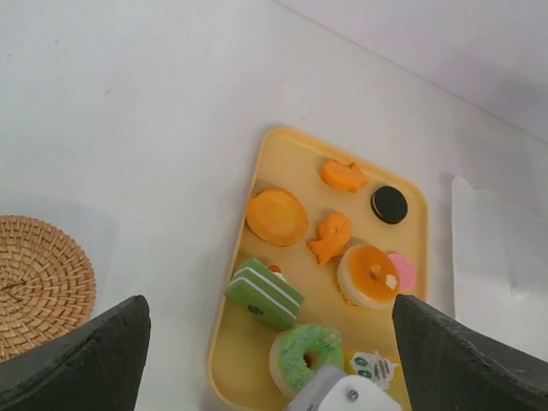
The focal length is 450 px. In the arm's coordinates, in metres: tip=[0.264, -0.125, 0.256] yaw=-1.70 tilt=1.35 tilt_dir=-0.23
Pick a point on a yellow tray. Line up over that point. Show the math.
Yellow tray: pixel (294, 154)
Spot straight below the gripper: (145, 400)
Error right in the image ≈ 0.132 m
Error up in the image ≈ 0.274 m
Image right, in the arm's axes = (cos(yaw), sin(yaw)) = (cos(-1.70), sin(-1.70)) = (-0.129, -0.992)
Image up, in the arm's axes = (-sin(yaw), cos(yaw)) = (0.992, -0.129)
Move = error right × image right + error up × image up = 0.132 × (-0.129, -0.992) + 0.274 × (0.992, -0.129) = (0.255, -0.166) m
Target = tip + move = (0.264, -0.125) + (0.255, -0.166) = (0.519, -0.291) m
Length of the move = √(0.255² + (-0.166)²) = 0.304 m
Lined up before moving (within 0.02 m)? 0.304 ≥ 0.02, so no
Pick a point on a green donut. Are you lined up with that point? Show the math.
Green donut: pixel (306, 348)
Spot straight below the gripper: (145, 400)
Error right in the image ≈ 0.127 m
Error up in the image ≈ 0.047 m
Image right, in the arm's axes = (cos(yaw), sin(yaw)) = (cos(-1.70), sin(-1.70)) = (-0.129, -0.992)
Image up, in the arm's axes = (-sin(yaw), cos(yaw)) = (0.992, -0.129)
Move = error right × image right + error up × image up = 0.127 × (-0.129, -0.992) + 0.047 × (0.992, -0.129) = (0.030, -0.132) m
Target = tip + move = (0.264, -0.125) + (0.030, -0.132) = (0.294, -0.257) m
Length of the move = √(0.030² + (-0.132)²) = 0.135 m
Lined up (within 0.02 m)? 0.135 ≥ 0.02, so no
